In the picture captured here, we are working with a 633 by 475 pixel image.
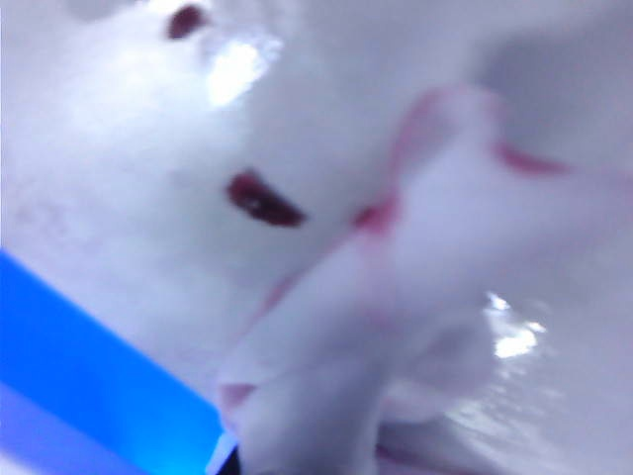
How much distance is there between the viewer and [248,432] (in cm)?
8.8

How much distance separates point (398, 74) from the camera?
0.280 feet

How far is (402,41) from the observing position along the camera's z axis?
3.22 inches

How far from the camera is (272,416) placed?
0.094m

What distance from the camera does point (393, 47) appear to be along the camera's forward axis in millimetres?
82

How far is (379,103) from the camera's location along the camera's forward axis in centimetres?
8.7

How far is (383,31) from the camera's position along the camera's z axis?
80 millimetres

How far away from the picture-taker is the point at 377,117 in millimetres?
88
